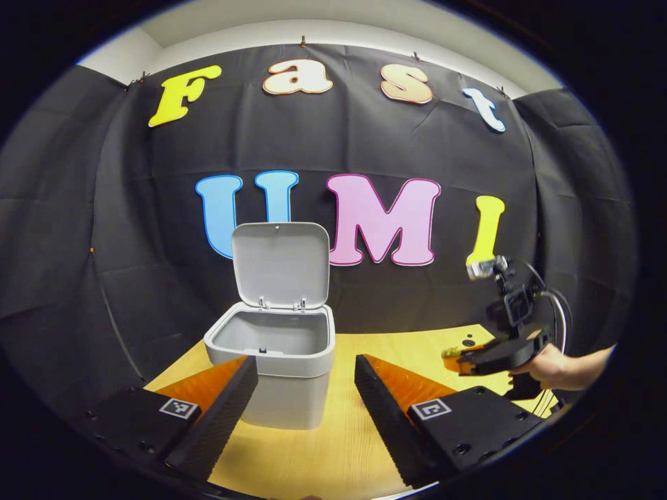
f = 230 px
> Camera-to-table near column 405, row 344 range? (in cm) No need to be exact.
72 cm.
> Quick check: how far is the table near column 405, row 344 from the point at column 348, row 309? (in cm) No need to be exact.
27 cm.
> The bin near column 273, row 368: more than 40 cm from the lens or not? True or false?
False.
